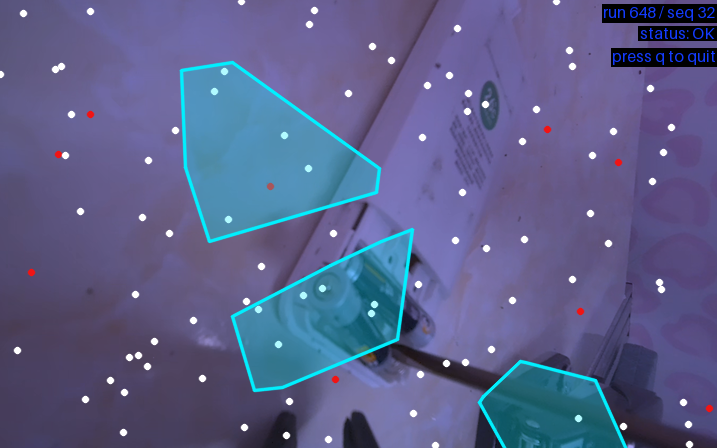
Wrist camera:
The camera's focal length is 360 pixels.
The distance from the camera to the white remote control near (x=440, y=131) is 11 centimetres.
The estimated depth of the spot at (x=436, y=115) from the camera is 11 centimetres.
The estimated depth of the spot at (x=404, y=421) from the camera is 14 centimetres.
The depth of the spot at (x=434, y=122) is 11 centimetres.
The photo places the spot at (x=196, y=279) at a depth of 7 centimetres.
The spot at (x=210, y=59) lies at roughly 7 centimetres from the camera.
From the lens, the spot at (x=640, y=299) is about 57 centimetres away.
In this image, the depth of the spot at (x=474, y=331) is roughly 18 centimetres.
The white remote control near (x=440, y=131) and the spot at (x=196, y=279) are 8 centimetres apart.
